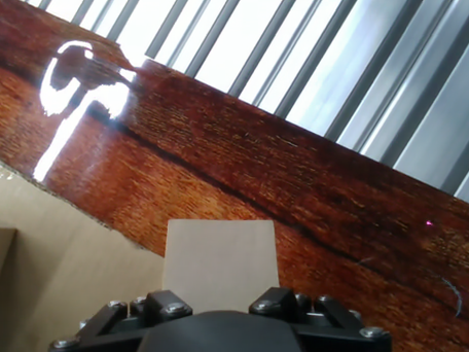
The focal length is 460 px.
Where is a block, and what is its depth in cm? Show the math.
Pixel: (221, 264)
Edge pixels: (165, 265), (277, 267)
Size in pixels = √((277 - 165)² + (267 - 265)²) = 112 px
Actual size ≈ 5.3 cm
Distance from the camera = focal length × actual size / size in pixels = 460 × 5.3 / 112 = 21.8 cm
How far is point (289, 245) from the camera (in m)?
0.319
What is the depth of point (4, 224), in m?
0.373
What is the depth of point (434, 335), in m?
0.285
